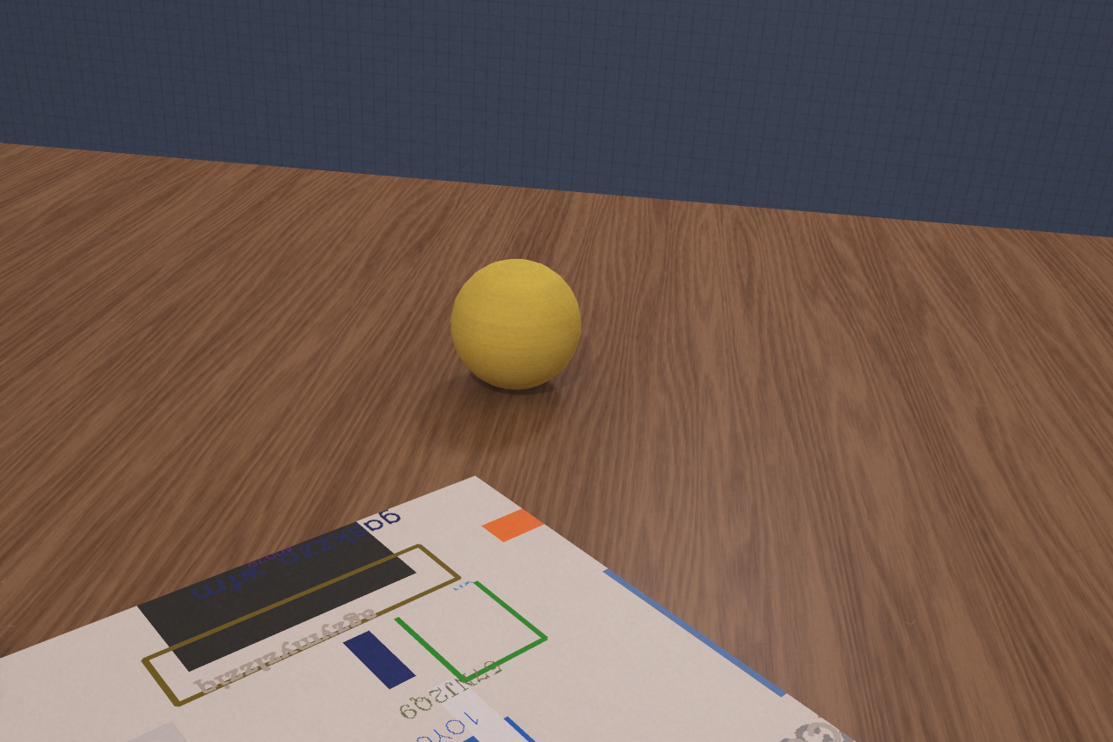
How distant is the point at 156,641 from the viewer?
212 millimetres

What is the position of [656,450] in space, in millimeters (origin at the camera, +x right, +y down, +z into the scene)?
(30, 24, 328)

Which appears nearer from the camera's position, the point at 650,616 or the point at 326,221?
the point at 650,616

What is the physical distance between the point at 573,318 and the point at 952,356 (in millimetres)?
155

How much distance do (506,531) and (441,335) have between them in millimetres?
154

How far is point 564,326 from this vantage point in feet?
1.117

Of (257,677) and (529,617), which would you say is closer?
(257,677)

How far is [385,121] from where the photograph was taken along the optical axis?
267.2cm

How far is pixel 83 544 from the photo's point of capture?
0.884 feet

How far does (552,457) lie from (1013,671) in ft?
0.446

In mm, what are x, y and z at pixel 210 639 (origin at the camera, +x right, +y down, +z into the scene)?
(-68, 53, 214)

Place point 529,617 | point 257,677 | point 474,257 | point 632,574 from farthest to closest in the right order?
1. point 474,257
2. point 632,574
3. point 529,617
4. point 257,677

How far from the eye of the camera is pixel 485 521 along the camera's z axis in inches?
10.09

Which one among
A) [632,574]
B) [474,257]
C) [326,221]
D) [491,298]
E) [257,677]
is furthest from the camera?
[326,221]

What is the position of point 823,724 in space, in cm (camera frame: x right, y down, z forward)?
(5.0, 6.6, 20.2)

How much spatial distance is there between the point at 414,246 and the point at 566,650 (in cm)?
29.5

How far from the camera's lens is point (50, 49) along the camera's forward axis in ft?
9.080

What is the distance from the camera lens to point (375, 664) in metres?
0.210

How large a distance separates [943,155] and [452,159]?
1160 millimetres

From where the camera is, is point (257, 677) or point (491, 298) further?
point (491, 298)

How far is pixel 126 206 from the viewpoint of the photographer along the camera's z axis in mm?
511

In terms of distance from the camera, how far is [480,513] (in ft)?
0.851

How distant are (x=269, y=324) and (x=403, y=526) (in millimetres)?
168
